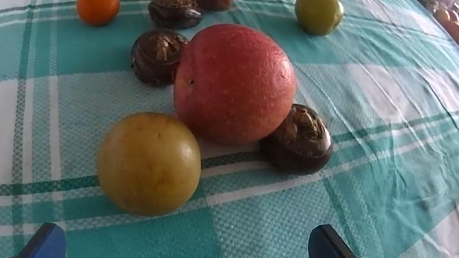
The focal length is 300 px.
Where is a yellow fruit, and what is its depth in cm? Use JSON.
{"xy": [148, 163], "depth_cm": 11.7}
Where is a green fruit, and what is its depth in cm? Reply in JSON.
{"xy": [318, 10], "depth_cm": 24.9}
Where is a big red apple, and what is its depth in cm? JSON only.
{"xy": [234, 84], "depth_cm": 12.7}
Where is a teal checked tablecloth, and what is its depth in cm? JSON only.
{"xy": [288, 208], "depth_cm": 15.9}
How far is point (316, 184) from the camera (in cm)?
17.2
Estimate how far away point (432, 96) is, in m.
0.28
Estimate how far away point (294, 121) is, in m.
0.16
